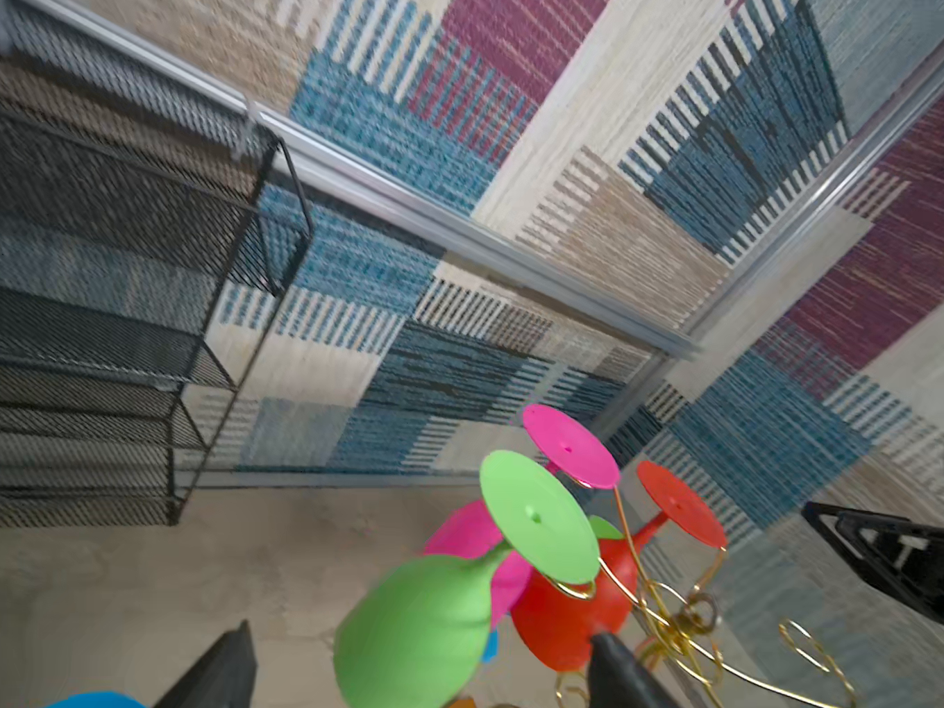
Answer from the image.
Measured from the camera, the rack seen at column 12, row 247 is 14.1 inches away.
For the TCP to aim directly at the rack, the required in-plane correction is 12.1 inches left and 0.8 inches up.
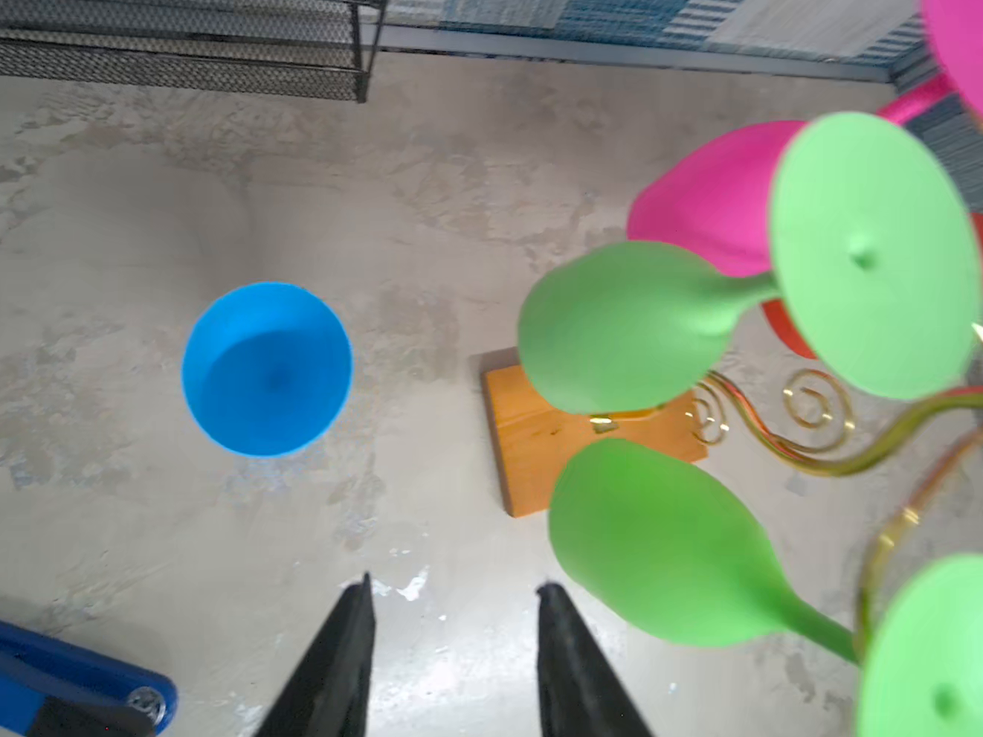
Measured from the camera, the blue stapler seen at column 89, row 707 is 12.1 inches away.
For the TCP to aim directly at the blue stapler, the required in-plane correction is 8.8 inches left and 9.7 inches down.
